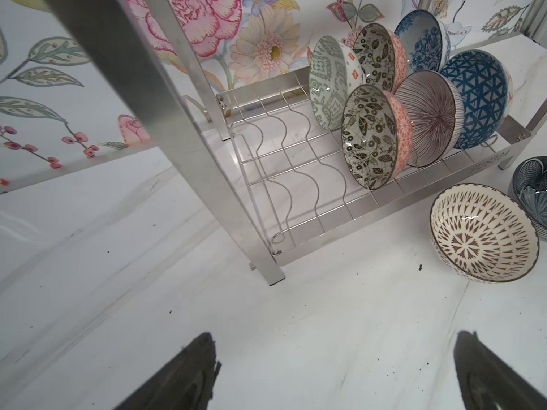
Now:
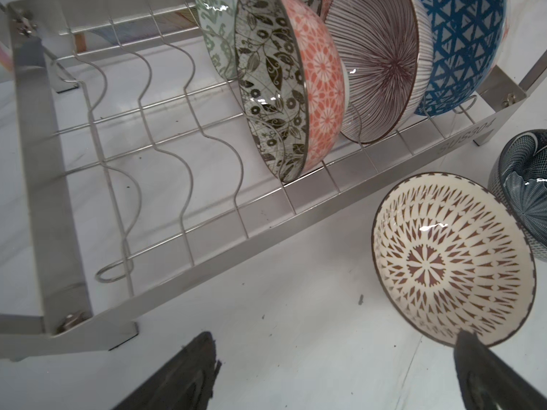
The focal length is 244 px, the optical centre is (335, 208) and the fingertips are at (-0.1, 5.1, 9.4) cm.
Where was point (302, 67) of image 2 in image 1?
[396, 127]
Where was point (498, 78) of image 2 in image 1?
[511, 123]
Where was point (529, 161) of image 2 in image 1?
[539, 178]
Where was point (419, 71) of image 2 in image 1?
[457, 123]
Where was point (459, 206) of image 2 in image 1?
[487, 206]
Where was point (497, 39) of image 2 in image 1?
[506, 100]
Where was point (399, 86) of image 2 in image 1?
[442, 131]
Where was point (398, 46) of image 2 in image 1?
[440, 107]
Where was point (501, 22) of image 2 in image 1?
[507, 91]
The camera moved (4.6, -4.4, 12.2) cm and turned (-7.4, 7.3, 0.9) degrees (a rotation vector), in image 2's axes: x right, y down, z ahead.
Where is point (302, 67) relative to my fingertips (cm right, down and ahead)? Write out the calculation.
Same point in image 1: (396, 127)
Lens distortion: small
Corrected for the turn = (396, 127) rotated by (7.4, -7.3, -0.9) degrees = (365, 92)
Parallax in x = 365 - 302 = 63 px
Pixels from centre = 365 - 335 = 30 px
Depth = (focal length * move right - pixels from centre * move ahead) / parallax = (244 * 4.6 - 30 * 12.2) / 63 = (1122.4 - 366) / 63 = 756.4 / 63 = 12.0 cm
Right of the camera ~ -1.6 cm
Down from the camera ~ -6.5 cm
From the fingertips = (right, down, depth) - fingertips = (-1.6, -6.5, 12.0) - (-0.1, 5.1, 9.4) = (-1.5, -11.6, 2.6) cm
Would closing now pinch that exact spot? no
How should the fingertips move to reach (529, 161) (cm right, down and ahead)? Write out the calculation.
Same point in image 1: (539, 178)
Lens distortion: small
Corrected for the turn = (539, 178) rotated by (7.4, -7.3, -0.9) degrees = (494, 147)
Parallax in x = 494 - 529 = -35 px
Pixels from centre = 494 - 335 = 159 px
Depth = (focal length * move right - pixels from centre * move ahead) / parallax = (244 * 4.6 - 159 * 12.2) / (-35) = (1122.4 - 1939.8) / (-35) = -817.4 / (-35) = 23.4 cm
Right of the camera ~ 18.7 cm
Down from the camera ~ -4.2 cm
From the fingertips = (right, down, depth) - fingertips = (18.7, -4.2, 23.4) - (-0.1, 5.1, 9.4) = (18.8, -9.3, 14.0) cm
Would closing now pinch that exact spot? no
